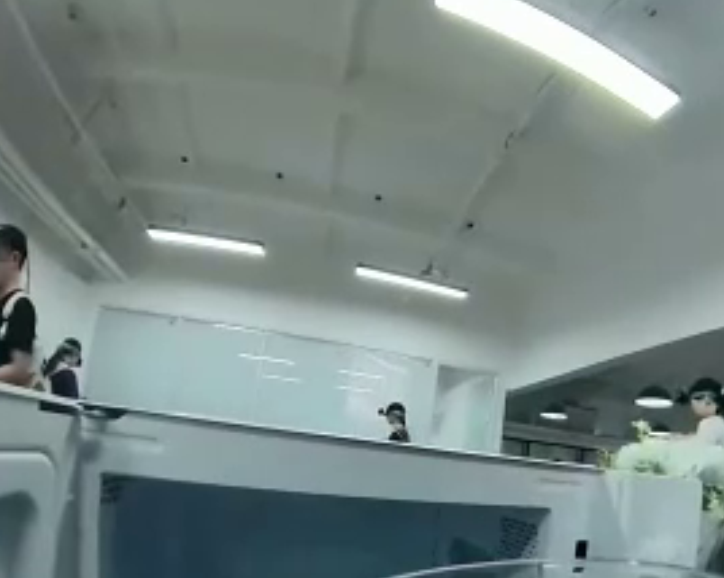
> I want to know how far the microwave @ x=314, y=552 is from the camera.
About 0.42 metres
> The surface at x=695, y=252 to the surface at x=638, y=141, how far?
About 1.07 metres
> How far apart are the microwave @ x=314, y=552 and the surface at x=471, y=455 in real space, point to point?
About 0.30 metres
> Of the two, the surface at x=171, y=347 and the surface at x=703, y=217, which is closest to the camera?
The surface at x=703, y=217
> whats closer to the camera the surface at x=657, y=122 or the surface at x=471, y=455
The surface at x=471, y=455
